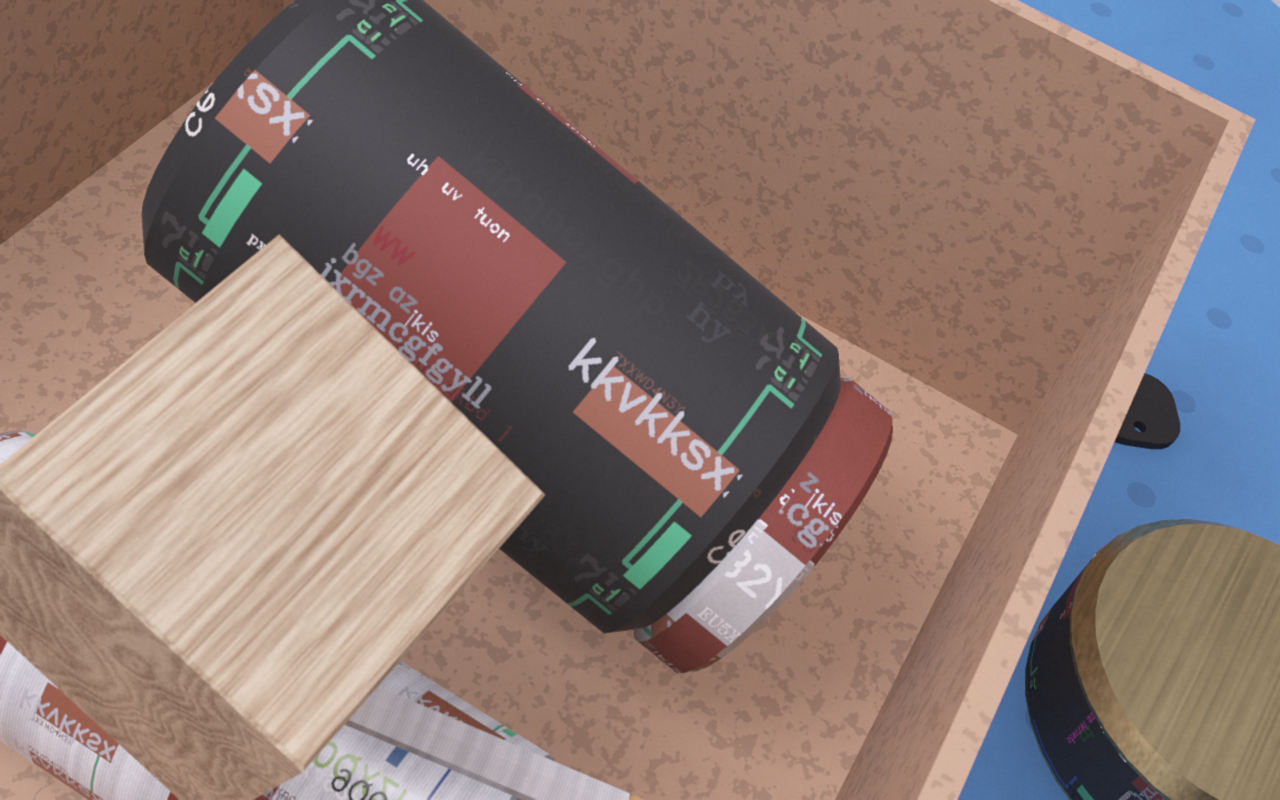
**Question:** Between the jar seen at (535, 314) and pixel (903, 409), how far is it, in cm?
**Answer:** 15.7 centimetres

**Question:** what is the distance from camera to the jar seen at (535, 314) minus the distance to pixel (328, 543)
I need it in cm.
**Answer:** 6.7 centimetres

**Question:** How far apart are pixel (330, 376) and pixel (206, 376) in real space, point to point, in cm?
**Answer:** 1.9 centimetres

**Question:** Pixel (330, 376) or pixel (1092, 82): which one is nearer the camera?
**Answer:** pixel (330, 376)

